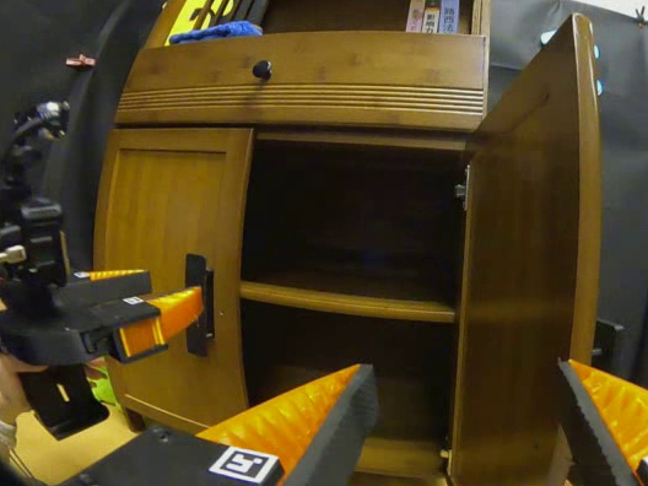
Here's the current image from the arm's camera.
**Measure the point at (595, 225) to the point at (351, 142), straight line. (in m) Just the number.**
0.372

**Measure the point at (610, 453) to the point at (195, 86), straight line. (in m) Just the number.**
0.603

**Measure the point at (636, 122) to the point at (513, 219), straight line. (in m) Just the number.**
1.058

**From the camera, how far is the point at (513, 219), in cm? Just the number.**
22.8

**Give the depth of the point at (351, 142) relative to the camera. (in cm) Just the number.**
46.6

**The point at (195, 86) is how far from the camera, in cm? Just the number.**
51.6

